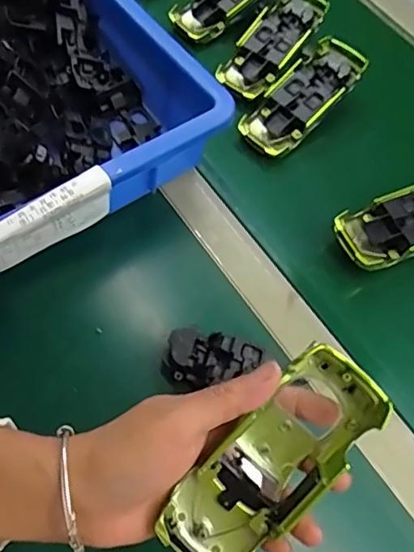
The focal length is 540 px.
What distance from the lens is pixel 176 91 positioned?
19.73 inches

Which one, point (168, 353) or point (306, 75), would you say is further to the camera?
point (306, 75)

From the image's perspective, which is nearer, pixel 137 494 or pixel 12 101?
pixel 137 494

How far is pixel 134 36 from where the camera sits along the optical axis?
0.512m

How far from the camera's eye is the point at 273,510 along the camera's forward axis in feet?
0.971

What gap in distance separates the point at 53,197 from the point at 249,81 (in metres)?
0.280

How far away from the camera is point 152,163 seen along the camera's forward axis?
0.406 metres

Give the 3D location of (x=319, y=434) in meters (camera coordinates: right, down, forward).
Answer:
(0.060, 0.088, 0.312)

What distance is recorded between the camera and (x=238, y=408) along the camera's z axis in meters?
0.275

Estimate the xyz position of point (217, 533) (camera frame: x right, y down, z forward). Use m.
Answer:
(0.004, 0.139, 0.296)

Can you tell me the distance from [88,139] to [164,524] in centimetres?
31.3

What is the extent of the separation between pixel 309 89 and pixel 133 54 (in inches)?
6.69

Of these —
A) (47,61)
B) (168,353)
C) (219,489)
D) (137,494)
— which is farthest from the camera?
(47,61)

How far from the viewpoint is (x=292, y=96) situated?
52.6cm

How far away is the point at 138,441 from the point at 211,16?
481mm

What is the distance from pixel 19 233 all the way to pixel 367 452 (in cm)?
29.1

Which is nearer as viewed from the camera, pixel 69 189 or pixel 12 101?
pixel 69 189

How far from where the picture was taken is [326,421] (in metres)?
0.313

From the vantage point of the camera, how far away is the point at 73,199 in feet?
1.235

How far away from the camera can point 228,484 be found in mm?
301

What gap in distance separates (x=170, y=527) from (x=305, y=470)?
8.0cm

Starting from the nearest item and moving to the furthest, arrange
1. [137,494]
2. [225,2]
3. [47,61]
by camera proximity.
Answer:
[137,494], [47,61], [225,2]

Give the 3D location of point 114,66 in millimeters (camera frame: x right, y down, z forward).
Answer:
(-88, -196, 502)
